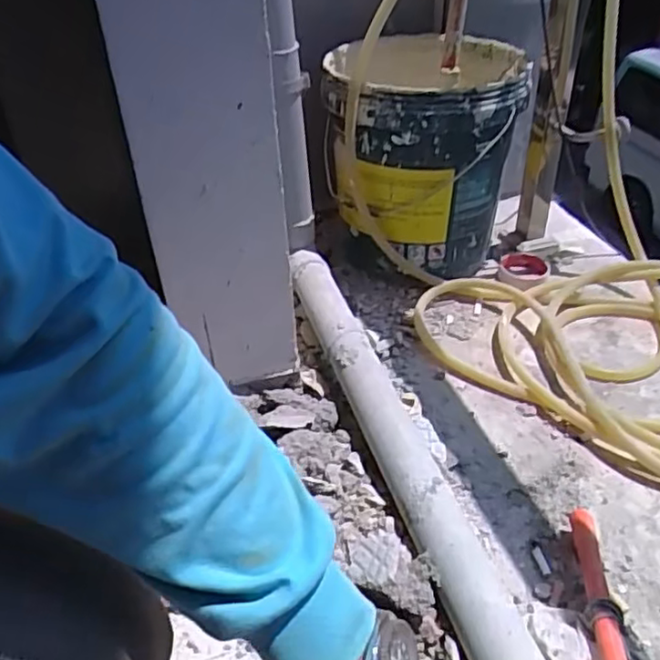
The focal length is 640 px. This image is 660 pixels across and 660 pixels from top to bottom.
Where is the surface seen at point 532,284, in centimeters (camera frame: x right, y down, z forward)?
(32.4, -7.2, 102.3)

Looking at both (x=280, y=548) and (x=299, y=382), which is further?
(x=299, y=382)

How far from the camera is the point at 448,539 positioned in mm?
601

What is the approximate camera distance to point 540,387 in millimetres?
863

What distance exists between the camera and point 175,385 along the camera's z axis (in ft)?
0.98

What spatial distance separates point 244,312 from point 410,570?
1.109 feet

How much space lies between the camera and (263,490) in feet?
1.03

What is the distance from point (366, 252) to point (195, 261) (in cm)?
39.9

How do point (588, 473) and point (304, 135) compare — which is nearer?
point (588, 473)

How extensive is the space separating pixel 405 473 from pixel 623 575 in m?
0.25

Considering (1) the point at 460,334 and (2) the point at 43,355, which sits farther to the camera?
(1) the point at 460,334

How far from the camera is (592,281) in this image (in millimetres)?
1005

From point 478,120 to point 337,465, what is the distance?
0.51 meters

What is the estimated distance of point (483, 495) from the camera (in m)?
0.73

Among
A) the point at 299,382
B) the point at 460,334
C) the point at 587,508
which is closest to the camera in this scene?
the point at 587,508

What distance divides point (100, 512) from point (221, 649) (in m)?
0.32

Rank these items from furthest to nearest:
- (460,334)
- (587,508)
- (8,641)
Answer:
1. (460,334)
2. (587,508)
3. (8,641)

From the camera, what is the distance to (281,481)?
1.068 ft

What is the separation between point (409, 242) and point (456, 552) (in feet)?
1.72

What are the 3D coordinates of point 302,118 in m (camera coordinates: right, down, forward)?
(-0.041, -0.311, 0.939)

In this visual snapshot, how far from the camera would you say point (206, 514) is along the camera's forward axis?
302 mm

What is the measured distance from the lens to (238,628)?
0.31 m

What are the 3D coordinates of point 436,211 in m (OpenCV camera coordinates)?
(0.157, -0.174, 0.945)
